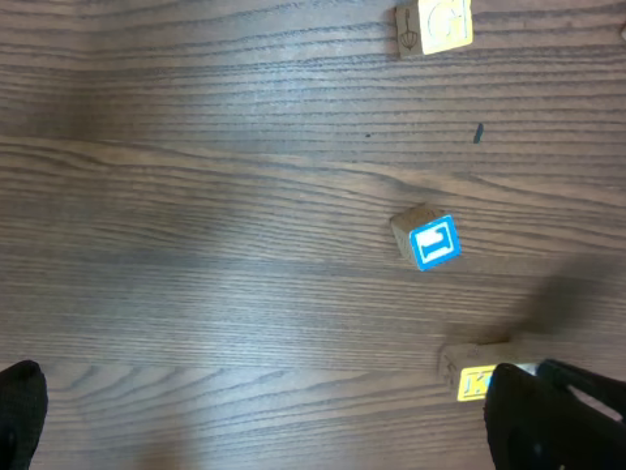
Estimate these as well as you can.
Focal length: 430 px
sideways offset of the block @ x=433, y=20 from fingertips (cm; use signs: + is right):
10
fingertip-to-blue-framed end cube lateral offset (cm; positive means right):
11
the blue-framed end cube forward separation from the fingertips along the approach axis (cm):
18
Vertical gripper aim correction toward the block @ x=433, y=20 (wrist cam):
up
